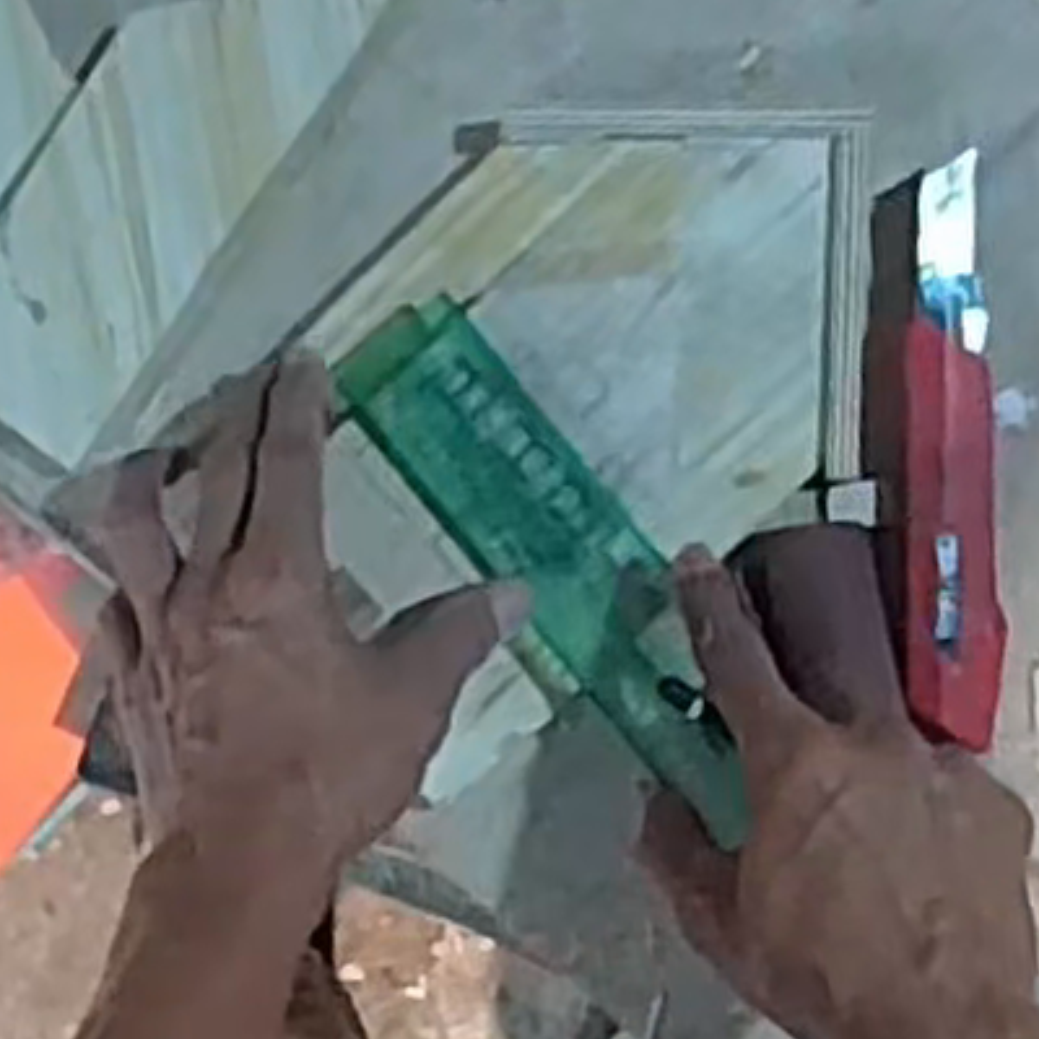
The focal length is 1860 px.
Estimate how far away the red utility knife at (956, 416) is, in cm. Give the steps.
Opposite edges: (952, 160), (960, 747)
True span across the line of sight ≈ 18.6 cm
Apparent span = √((960 - 952)² + (747 - 160)²) = 587 px
Distance = focal length × true span / apparent span = 1860 × 18.6 / 587 = 58.9 cm
